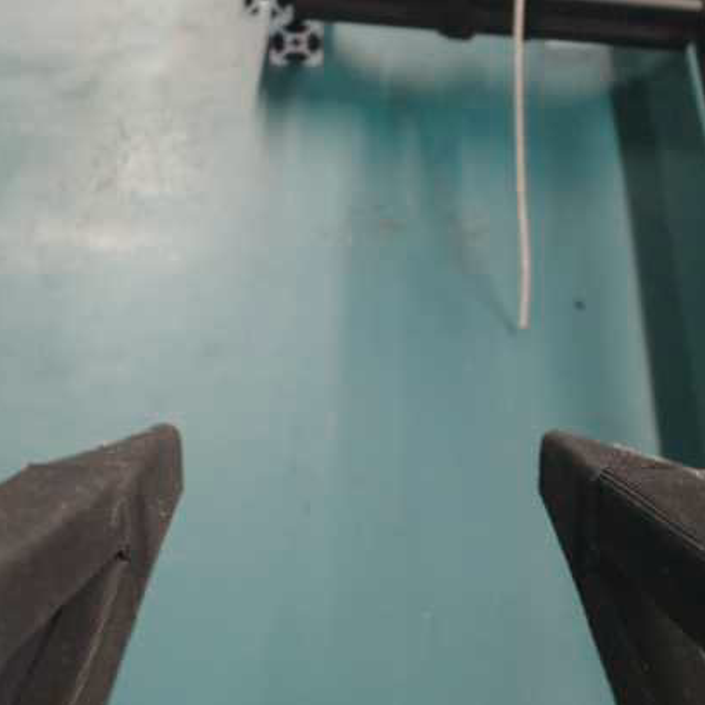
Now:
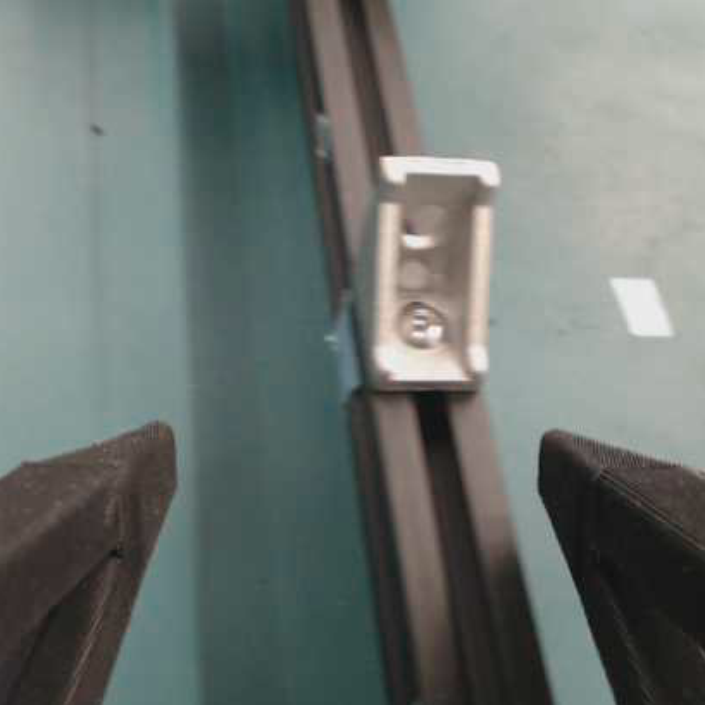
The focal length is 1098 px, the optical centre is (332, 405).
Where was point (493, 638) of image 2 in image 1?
out of view
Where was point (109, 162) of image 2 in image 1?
[591, 334]
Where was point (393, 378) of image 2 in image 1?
out of view
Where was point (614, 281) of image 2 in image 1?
out of view
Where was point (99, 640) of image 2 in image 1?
on the gripper
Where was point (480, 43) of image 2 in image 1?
out of view
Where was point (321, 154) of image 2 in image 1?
out of view
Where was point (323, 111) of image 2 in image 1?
out of view
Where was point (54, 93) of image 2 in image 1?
[545, 275]
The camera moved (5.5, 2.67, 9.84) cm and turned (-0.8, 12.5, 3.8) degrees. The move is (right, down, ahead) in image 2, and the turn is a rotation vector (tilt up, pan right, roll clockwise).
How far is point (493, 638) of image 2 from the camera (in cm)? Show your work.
In image 1: out of view, so can't triangulate
Depth by eye ~ 15.7 cm
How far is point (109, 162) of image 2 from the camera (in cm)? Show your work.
In image 1: (591, 334)
Lens distortion: small
With the camera's turn undone = (591, 334) rotated by (0.8, -12.5, -3.8) degrees = (342, 312)
Disparity in x = 342 - 109 = 233 px
Pixels from centre = 342 - 332 = 10 px
Depth = (focal length * move right - pixels from centre * move ahead) / disparity = (1098 * 5.5 - 10 * 9.84) / 233 = (6039 - 98.4) / 233 = 5940.6 / 233 = 25.5 cm
